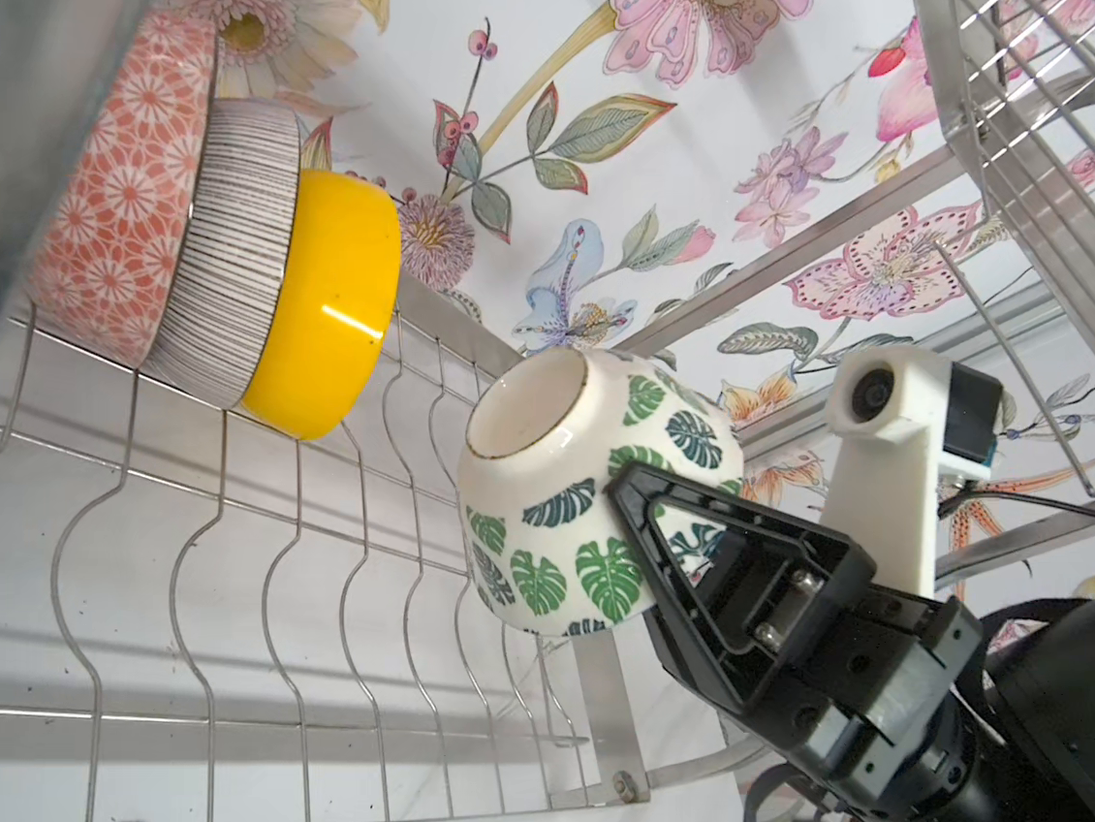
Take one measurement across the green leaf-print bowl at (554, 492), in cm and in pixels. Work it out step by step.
Actual size: about 10.3 cm
Edge pixels: (485, 605), (668, 372)
Size in pixels = sqrt((668 - 485)^2 + (605 - 372)^2) = 296 px
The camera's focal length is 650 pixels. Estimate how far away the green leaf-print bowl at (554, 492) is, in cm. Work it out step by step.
Distance = focal length * actual size / size in pixels = 650 * 10.3 / 296 = 22.6 cm
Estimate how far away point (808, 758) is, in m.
0.18
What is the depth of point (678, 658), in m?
0.21
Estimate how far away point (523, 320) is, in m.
0.59
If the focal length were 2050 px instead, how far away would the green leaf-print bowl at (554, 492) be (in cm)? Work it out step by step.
Distance = focal length * actual size / size in pixels = 2050 * 10.3 / 296 = 71.3 cm
